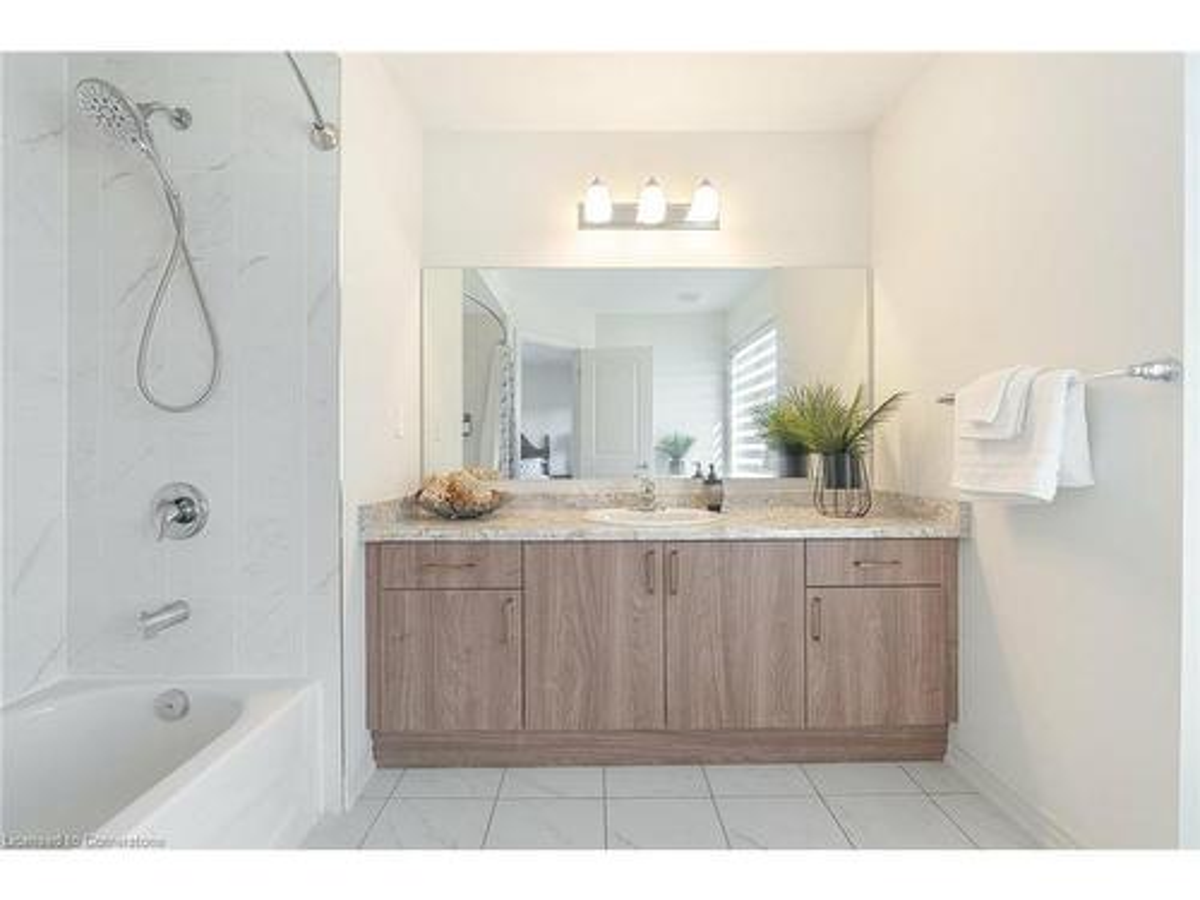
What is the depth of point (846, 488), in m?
2.363
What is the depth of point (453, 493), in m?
2.297
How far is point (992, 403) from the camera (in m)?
1.644
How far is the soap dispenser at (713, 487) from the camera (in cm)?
258.2
